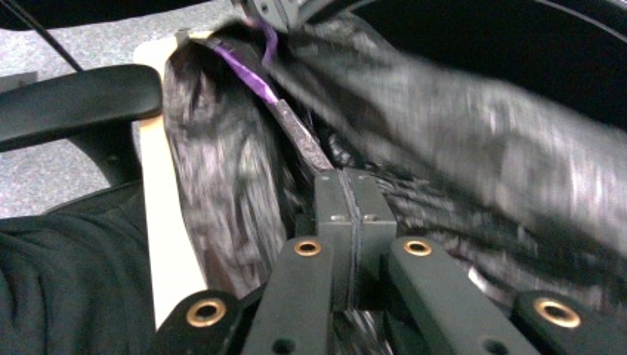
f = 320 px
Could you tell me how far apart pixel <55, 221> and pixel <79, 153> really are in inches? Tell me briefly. About 33.6 inches, straight-line.
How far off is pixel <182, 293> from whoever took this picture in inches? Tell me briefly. Maybe 14.0 inches.
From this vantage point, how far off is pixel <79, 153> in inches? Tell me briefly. 43.2 inches from the camera.
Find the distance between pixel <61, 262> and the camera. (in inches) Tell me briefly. Around 14.1 inches.
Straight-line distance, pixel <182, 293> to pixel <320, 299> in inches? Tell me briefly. That's roughly 13.5 inches.
